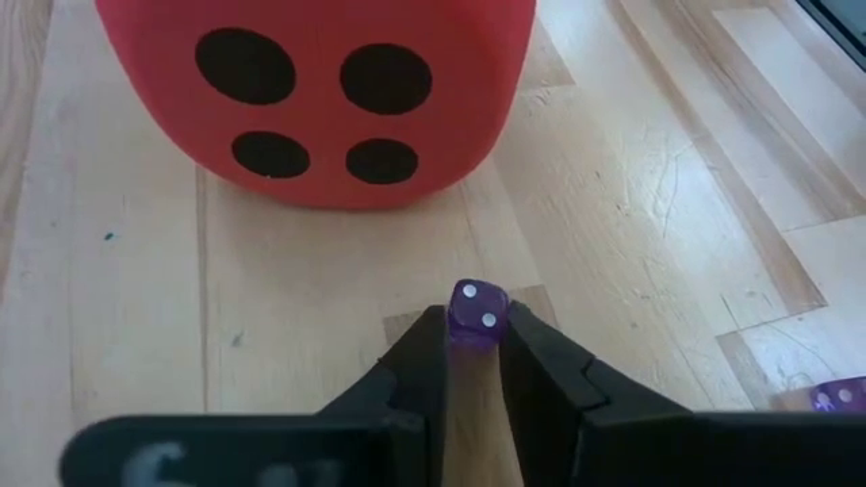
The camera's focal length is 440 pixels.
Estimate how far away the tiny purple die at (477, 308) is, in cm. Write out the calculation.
Actual span ~ 1.5 cm
Edges: (472, 345), (482, 281)
Apparent span = sqrt((482 - 472)**2 + (345 - 281)**2) = 65 px
Distance from the camera = focal length * actual span / apparent span = 440 * 1.5 / 65 = 10.2 cm
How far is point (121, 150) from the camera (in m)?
0.126
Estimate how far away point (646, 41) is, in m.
0.183
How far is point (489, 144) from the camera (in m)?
0.102
